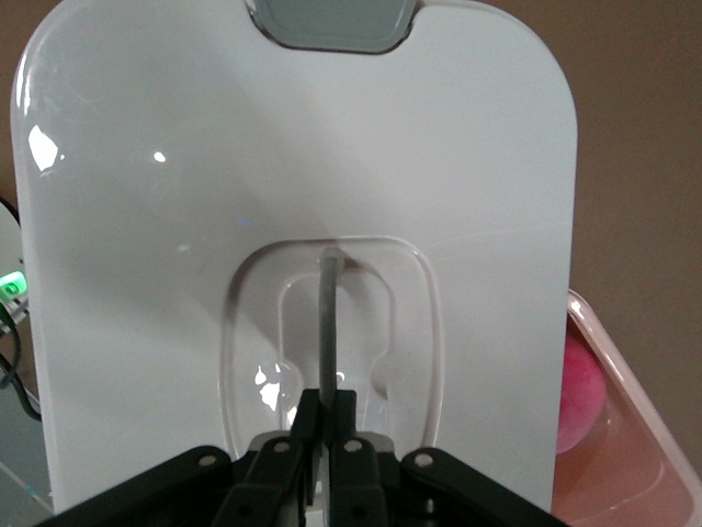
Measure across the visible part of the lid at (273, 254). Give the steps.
Physical size ≈ 22.9 cm
Opposite edges: (24, 255), (570, 254)
Size in the image = √((570 - 24)² + (255 - 254)²) = 546 px
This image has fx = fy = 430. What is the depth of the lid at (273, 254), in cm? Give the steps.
Distance = focal length × physical size / size in the image = 430 × 22.9 / 546 = 18.0 cm
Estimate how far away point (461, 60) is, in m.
0.174
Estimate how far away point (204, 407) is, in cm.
18.1
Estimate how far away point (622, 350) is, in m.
0.505
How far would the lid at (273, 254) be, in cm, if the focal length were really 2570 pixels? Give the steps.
Distance = focal length × physical size / size in the image = 2570 × 22.9 / 546 = 107.8 cm
